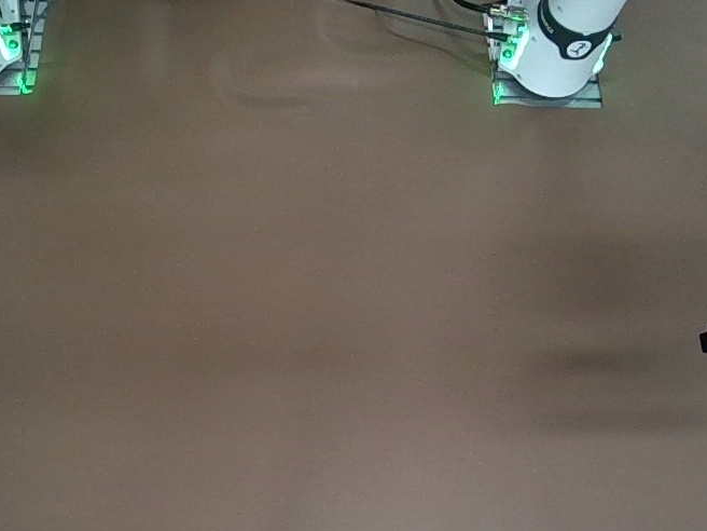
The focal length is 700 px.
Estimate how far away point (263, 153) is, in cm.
120.8
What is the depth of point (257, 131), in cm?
121.2
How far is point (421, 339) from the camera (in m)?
1.103
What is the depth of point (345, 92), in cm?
124.7
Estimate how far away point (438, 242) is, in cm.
115.6
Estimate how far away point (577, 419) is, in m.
1.062
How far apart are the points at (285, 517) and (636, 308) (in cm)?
65.0
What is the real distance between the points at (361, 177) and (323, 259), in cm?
16.8
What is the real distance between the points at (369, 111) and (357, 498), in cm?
66.6
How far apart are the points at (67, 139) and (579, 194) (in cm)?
87.9
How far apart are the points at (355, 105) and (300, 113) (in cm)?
10.2
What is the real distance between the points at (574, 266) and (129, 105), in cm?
80.4
